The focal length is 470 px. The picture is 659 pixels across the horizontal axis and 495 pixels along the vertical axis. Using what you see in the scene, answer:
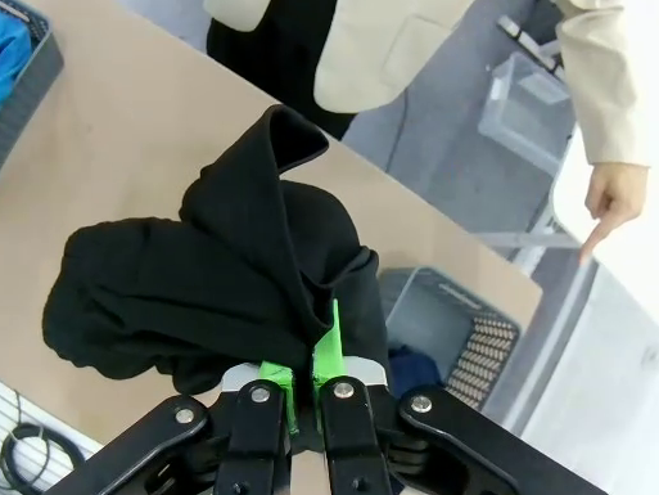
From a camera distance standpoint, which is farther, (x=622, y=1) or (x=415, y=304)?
(x=415, y=304)

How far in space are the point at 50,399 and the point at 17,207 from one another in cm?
29.4

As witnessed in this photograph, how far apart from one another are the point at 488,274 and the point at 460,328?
111 mm

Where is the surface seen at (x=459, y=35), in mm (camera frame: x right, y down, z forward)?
(558, -898, 1817)

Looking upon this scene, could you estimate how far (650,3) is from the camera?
995 mm

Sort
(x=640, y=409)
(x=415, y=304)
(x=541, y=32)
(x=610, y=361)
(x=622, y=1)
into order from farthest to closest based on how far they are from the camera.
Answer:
(x=541, y=32) → (x=610, y=361) → (x=640, y=409) → (x=415, y=304) → (x=622, y=1)

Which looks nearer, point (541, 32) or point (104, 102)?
point (104, 102)

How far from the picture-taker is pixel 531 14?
1.902 m

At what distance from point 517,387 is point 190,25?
6.502ft

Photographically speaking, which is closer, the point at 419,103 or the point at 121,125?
the point at 121,125

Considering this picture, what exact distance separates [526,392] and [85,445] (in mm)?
1797

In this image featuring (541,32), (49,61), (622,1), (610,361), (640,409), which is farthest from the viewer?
(541,32)

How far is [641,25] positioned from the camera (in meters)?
0.971

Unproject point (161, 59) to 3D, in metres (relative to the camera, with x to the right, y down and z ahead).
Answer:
(-0.254, -0.283, 0.643)

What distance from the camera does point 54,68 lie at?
1.877 ft

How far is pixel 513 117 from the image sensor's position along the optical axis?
1.817 metres

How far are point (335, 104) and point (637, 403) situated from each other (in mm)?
1535

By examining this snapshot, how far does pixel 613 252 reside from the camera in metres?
0.915

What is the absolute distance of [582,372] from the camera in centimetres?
174.8

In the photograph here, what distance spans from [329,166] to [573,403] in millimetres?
1607

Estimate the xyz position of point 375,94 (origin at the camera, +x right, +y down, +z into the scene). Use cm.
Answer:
(7.6, -24.8, 73.8)

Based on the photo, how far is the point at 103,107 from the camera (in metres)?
0.621

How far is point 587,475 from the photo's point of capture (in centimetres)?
143.4
